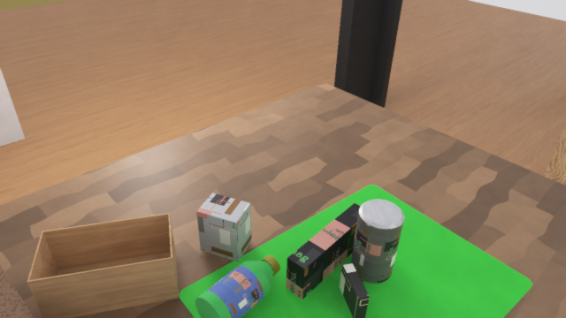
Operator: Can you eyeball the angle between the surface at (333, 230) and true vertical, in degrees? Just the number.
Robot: 90
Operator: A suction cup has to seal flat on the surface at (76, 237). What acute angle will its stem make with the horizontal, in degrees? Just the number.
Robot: 0
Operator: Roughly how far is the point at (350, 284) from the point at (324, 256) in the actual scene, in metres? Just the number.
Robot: 0.06
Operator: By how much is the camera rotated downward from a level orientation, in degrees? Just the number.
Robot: 33
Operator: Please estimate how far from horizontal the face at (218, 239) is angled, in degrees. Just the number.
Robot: 90
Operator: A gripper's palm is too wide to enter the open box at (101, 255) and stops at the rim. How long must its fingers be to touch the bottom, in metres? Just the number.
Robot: 0.08
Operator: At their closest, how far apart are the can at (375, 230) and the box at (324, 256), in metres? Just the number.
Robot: 0.01
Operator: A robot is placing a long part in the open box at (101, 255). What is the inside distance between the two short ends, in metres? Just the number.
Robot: 0.18
